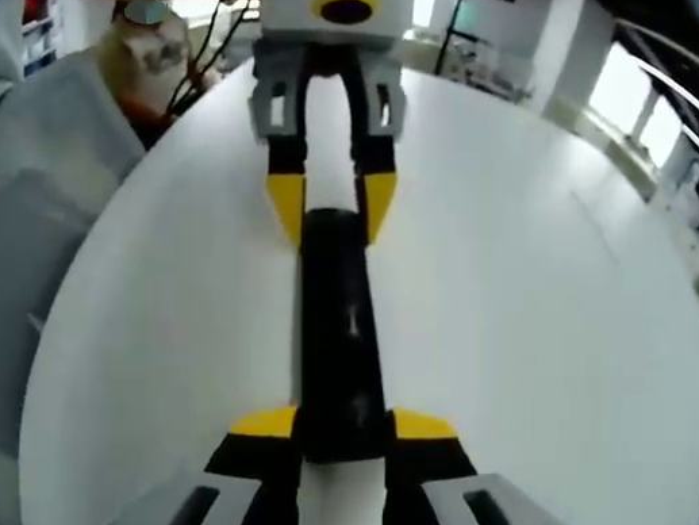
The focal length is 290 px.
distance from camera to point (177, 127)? Approx. 27.3cm.
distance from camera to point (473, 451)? Approx. 11.8cm.
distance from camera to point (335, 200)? Approx. 21.9cm.
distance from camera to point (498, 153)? Approx. 34.5cm.
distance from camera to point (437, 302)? Approx. 17.4cm.
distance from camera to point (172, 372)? Approx. 12.0cm.
